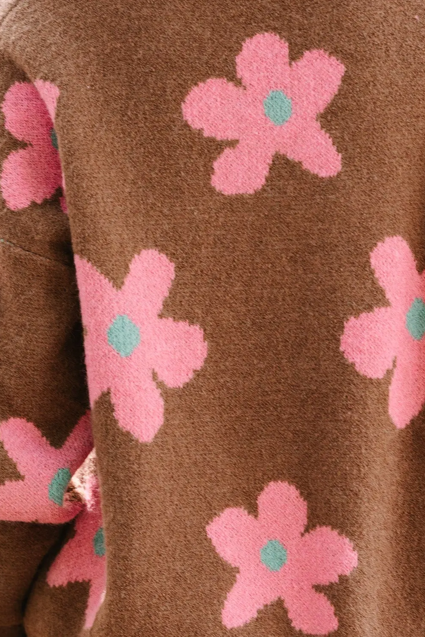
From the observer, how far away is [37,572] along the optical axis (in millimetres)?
1311

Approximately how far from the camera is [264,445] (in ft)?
3.76

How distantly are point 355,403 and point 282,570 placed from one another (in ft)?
0.61

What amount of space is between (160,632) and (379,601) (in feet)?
0.71

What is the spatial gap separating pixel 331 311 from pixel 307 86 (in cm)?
20

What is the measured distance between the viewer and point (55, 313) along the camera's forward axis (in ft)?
3.98

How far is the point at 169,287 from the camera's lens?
3.69ft

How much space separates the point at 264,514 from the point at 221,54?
0.44 metres

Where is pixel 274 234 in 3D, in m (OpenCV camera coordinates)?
(0.06, -0.08, 1.10)

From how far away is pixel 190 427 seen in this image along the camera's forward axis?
3.76ft

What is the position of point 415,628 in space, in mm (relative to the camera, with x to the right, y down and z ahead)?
(198, 304, 1130)

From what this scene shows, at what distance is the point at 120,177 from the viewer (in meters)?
1.11

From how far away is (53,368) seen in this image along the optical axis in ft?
4.07

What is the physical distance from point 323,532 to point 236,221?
312mm

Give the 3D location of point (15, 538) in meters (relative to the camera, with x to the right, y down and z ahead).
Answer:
(-0.21, 0.24, 1.27)

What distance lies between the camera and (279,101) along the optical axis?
1.08 meters

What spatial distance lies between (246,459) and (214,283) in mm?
179

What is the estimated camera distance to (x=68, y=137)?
43.9 inches
